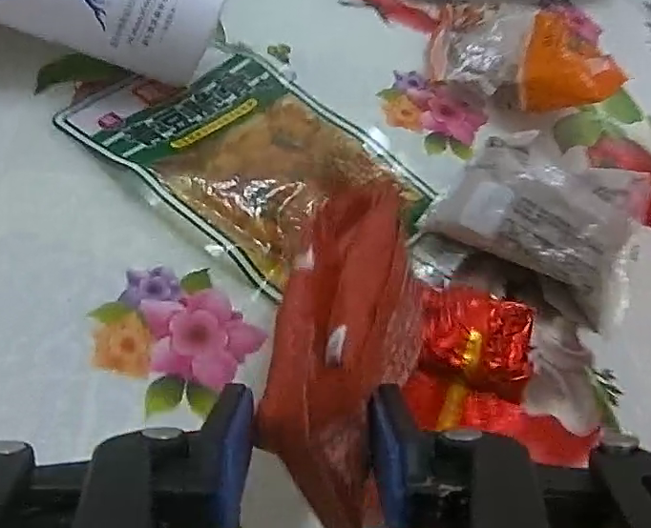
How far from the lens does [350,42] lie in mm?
355

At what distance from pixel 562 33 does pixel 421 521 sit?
0.961 feet

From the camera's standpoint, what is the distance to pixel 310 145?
29.9 cm

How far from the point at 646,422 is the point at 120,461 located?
238 millimetres

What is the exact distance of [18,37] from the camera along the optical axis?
11.64 inches

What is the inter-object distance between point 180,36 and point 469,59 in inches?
5.73

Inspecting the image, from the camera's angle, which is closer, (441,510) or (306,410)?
(441,510)

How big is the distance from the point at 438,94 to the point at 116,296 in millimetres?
197

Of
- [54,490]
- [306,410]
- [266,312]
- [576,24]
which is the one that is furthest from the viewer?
[576,24]

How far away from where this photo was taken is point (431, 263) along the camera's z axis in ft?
0.927

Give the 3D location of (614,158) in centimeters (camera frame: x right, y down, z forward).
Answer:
(15.8, -5.7, 36.7)

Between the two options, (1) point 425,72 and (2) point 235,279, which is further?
(1) point 425,72

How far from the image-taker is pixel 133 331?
9.01 inches

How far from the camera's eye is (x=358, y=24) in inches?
14.47

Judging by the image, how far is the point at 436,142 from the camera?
327mm

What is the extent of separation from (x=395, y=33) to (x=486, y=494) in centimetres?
32.5

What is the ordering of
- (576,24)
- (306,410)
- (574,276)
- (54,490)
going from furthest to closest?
1. (576,24)
2. (574,276)
3. (306,410)
4. (54,490)

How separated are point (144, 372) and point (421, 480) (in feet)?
0.464

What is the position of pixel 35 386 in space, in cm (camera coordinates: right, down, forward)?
(-9.0, 3.9, 20.7)

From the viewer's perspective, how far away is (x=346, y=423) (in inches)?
5.70

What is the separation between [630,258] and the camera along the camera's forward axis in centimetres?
32.3

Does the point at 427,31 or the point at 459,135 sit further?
the point at 427,31

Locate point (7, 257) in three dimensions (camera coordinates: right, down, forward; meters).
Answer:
(-0.110, -0.001, 0.230)
